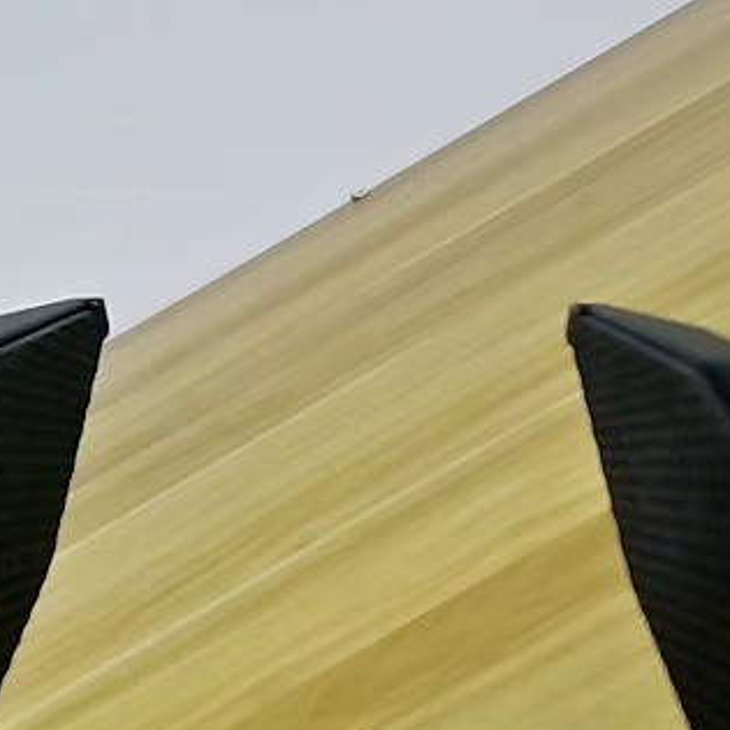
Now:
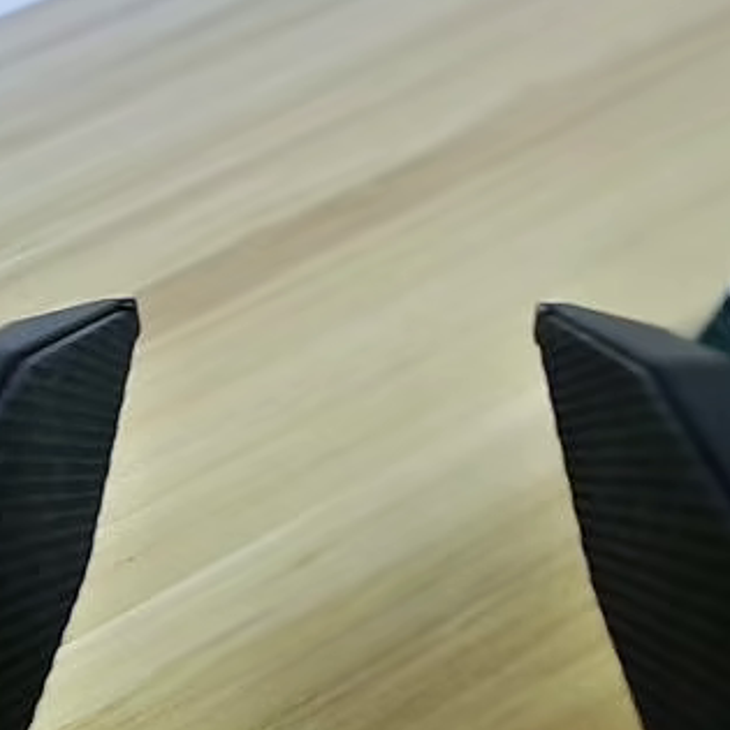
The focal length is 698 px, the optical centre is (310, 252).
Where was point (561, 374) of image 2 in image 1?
on the gripper
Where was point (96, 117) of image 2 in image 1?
[333, 383]
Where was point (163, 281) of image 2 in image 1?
[423, 607]
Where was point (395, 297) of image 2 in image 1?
hidden
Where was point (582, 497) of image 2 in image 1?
on the gripper
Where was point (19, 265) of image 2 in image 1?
[280, 565]
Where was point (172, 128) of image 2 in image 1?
[408, 402]
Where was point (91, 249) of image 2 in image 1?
[346, 552]
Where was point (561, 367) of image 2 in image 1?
on the gripper
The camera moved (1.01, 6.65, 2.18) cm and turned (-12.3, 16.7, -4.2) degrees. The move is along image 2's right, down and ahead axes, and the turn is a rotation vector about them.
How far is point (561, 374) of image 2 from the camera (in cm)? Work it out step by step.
In image 1: it moves with the camera, so can't triangulate
Depth ≈ 9.1 cm
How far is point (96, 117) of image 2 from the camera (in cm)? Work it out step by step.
In image 1: (333, 383)
Lens distortion: small
With the camera's turn undone = (333, 383) rotated by (12.3, -16.7, 4.2) degrees = (122, 226)
Shift in y = 226 - 117 = 109 px
Pixels from centre = 226 - 252 = -26 px
Depth = (focal length · move down - pixels from centre · move ahead) / shift = (698 · 6.65 - (-26) · 2.18) / 109 = (4641.7 - (-56.68)) / 109 = 4698.38 / 109 = 43.1 cm
